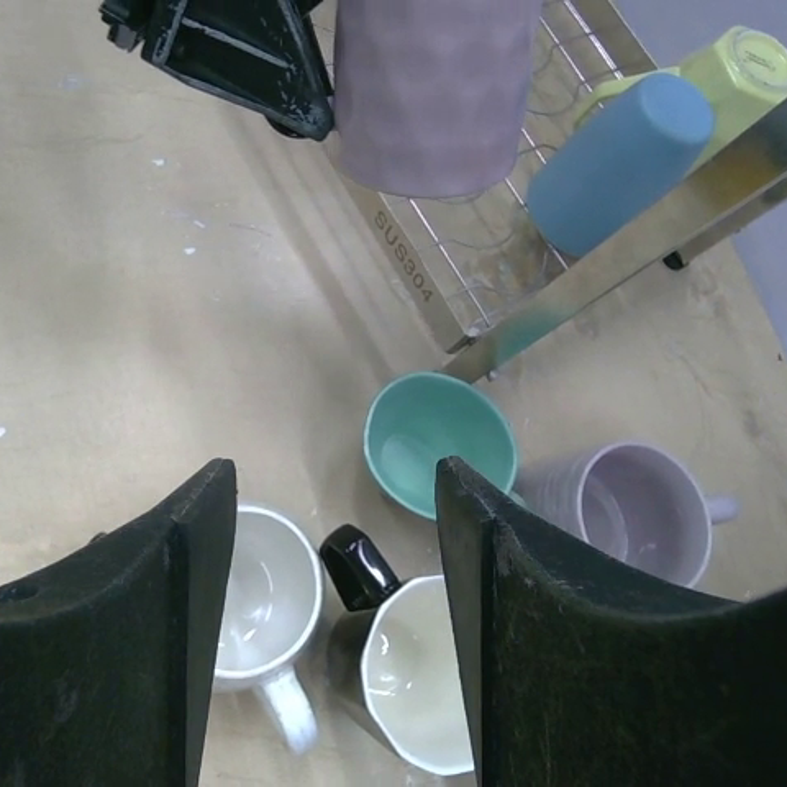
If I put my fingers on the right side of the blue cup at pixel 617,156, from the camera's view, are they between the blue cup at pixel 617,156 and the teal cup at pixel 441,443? No
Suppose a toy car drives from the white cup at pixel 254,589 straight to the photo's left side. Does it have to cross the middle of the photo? No
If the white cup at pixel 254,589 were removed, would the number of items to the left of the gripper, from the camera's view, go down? Yes
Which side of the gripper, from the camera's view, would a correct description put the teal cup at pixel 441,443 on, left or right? Right
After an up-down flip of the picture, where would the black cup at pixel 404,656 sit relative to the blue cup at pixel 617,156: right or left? Left
